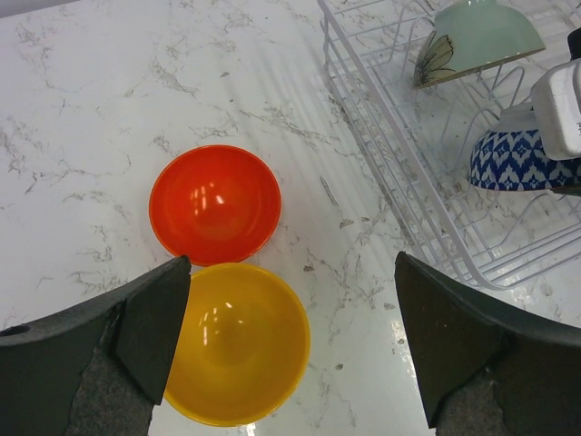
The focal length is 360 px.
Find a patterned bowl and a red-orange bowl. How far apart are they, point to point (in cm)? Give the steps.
Patterned bowl: pixel (509, 161), depth ≈ 28.8 cm
Red-orange bowl: pixel (214, 200), depth ≈ 33.8 cm
Difference in the image plane ≈ 25.3 cm
Depth difference = 33.8 - 28.8 = 5.0 cm
Straight-line distance = √(difference in the image plane² + depth difference²) = √(25.3² + 5.0²) = 25.8 cm
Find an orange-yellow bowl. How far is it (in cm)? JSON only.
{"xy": [241, 358], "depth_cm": 28.5}
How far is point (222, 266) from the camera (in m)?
0.275
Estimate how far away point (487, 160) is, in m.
0.306
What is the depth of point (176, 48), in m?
0.428
